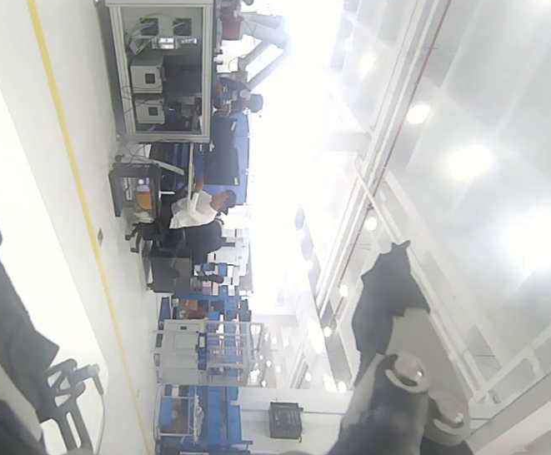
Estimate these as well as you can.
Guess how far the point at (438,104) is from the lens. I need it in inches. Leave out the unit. 211.2
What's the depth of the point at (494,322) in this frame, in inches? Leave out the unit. 166.5
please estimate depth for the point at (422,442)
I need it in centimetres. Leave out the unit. 9.5
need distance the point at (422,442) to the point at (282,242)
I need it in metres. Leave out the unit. 7.217
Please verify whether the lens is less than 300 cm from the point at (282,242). no
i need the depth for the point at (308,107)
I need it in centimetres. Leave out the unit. 700.2
